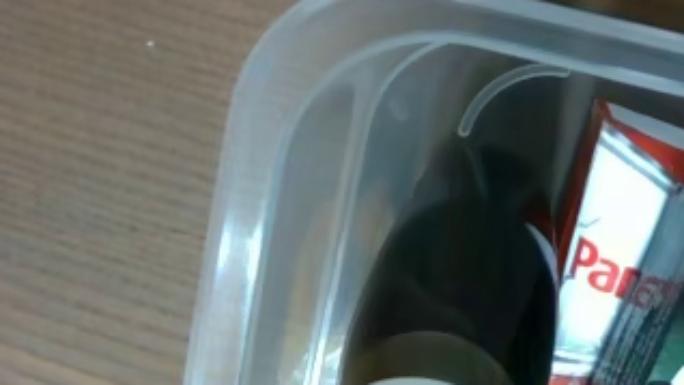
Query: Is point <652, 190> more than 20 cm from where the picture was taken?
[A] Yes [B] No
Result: [B]
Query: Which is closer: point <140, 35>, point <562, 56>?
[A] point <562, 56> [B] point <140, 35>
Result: [A]
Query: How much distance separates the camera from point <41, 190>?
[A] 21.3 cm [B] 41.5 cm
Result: [A]
